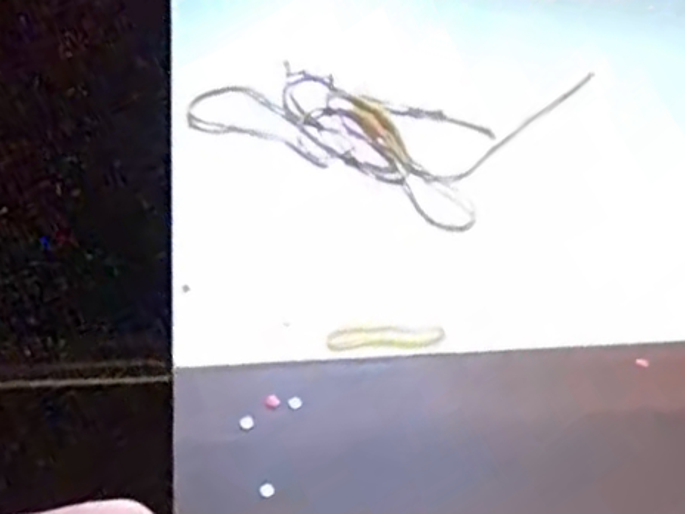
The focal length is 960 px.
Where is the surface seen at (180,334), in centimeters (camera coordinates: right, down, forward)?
(-7.2, 3.5, 42.9)

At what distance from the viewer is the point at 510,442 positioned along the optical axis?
40.1 centimetres

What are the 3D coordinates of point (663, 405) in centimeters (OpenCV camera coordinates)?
(14.1, 6.5, 42.0)

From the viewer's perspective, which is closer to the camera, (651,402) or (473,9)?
(651,402)

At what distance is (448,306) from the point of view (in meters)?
0.458

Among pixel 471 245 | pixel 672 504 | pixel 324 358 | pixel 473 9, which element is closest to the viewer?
pixel 672 504

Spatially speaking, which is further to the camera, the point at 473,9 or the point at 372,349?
the point at 473,9

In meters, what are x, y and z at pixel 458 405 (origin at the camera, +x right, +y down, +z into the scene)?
(0.050, 0.064, 0.414)

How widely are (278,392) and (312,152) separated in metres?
0.157

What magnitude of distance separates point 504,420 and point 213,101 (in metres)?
0.252

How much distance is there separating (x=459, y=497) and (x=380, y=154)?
0.207 metres

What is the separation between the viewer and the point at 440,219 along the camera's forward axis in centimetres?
49.5

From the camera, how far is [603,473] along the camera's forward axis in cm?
39.5

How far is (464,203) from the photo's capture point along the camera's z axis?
0.506 metres

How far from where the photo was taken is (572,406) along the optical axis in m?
0.414

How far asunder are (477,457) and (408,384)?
4.6cm

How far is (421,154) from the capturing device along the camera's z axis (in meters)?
0.525

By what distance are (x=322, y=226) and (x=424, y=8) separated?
0.222 metres

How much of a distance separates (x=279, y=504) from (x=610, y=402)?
0.150 meters

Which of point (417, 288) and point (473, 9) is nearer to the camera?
point (417, 288)

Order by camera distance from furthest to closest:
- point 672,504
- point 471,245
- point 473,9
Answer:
point 473,9
point 471,245
point 672,504

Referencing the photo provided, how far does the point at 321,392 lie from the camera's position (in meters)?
0.416

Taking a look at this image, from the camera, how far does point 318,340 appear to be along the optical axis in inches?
17.13
